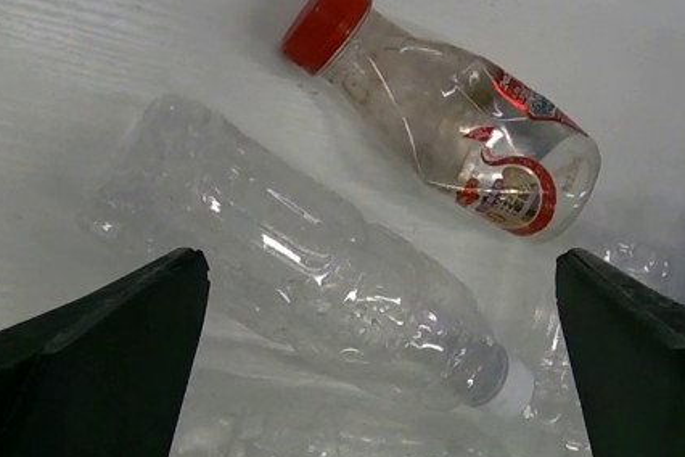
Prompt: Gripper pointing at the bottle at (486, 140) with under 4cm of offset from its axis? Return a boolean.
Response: false

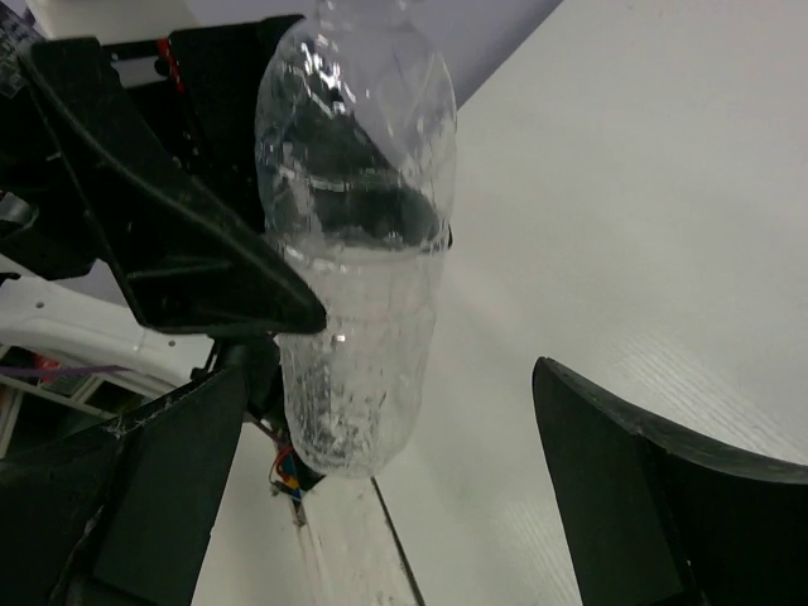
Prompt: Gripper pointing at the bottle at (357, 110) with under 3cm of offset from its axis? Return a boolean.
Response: false

